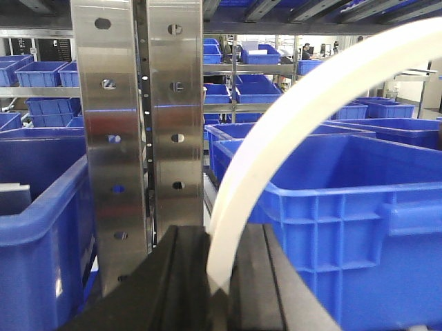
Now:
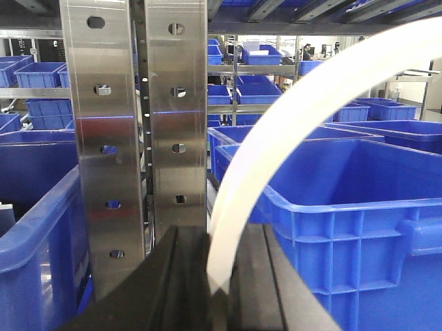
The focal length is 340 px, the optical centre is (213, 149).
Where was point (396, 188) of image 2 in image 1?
[385, 181]
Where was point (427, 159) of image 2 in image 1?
[413, 152]
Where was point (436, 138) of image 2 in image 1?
[425, 134]
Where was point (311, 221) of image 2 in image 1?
[297, 204]
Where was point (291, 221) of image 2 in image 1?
[279, 204]
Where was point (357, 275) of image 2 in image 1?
[340, 254]
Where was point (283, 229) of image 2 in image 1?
[272, 212]
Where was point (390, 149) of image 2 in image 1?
[379, 143]
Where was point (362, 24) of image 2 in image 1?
[357, 24]
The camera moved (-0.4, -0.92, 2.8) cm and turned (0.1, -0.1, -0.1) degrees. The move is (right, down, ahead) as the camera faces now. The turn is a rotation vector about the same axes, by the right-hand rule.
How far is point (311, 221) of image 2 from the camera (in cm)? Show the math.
Match in image 1: (297, 204)
Lens distortion: small
Corrected for the turn = (297, 204) rotated by (-0.1, 0.1, 0.1) degrees = (298, 205)
Disparity in y = 205 - 221 = -16 px
Pixels from centre = 205 - 149 = 56 px
Depth = (focal length · move down - pixels from centre · move ahead) / disparity = (340 · (-0.92) - 56 · 2.8) / (-16) = (-312.8 - 156.8) / (-16) = -469.6 / (-16) = 29.4 cm
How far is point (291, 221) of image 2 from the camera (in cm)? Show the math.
Match in image 1: (279, 204)
Lens distortion: small
Corrected for the turn = (279, 204) rotated by (-0.1, 0.1, 0.1) degrees = (280, 205)
Disparity in y = 205 - 221 = -16 px
Pixels from centre = 205 - 149 = 56 px
Depth = (focal length · move down - pixels from centre · move ahead) / disparity = (340 · (-0.92) - 56 · 2.8) / (-16) = (-312.8 - 156.8) / (-16) = -469.6 / (-16) = 29.4 cm
